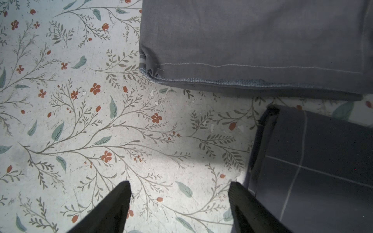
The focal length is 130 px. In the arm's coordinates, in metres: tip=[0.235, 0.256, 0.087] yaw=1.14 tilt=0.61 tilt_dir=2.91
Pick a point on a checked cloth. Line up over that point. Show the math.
Checked cloth: at (313, 171)
Spot straight below the gripper: (190, 164)
Error right in the picture ≈ 0.128 m
Error up in the picture ≈ 0.003 m
Picture right, in the arm's axes = (cos(yaw), sin(yaw)) = (cos(1.14), sin(1.14)) = (0.418, 0.909)
Picture up, in the arm's axes = (-sin(yaw), cos(yaw)) = (-0.909, 0.418)
Move = error right · picture right + error up · picture up = 0.128 · (0.418, 0.909) + 0.003 · (-0.909, 0.418) = (0.051, 0.118) m
Goal = tip + move = (0.235, 0.256) + (0.051, 0.118) = (0.286, 0.374) m
Distance to move = √(0.051² + 0.118²) = 0.129 m
Lined up before the move (within 0.02 m)? 0.129 ≥ 0.02, so no
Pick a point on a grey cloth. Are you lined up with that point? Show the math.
Grey cloth: at (252, 40)
Spot straight below the gripper: (190, 164)
Error right in the picture ≈ 0.076 m
Error up in the picture ≈ 0.142 m
Picture right, in the arm's axes = (cos(yaw), sin(yaw)) = (cos(1.14), sin(1.14)) = (0.418, 0.909)
Picture up, in the arm's axes = (-sin(yaw), cos(yaw)) = (-0.909, 0.418)
Move = error right · picture right + error up · picture up = 0.076 · (0.418, 0.909) + 0.142 · (-0.909, 0.418) = (-0.097, 0.128) m
Goal = tip + move = (0.235, 0.256) + (-0.097, 0.128) = (0.138, 0.384) m
Distance to move = √((-0.097)² + 0.128²) = 0.161 m
Lined up (within 0.02 m)? 0.161 ≥ 0.02, so no
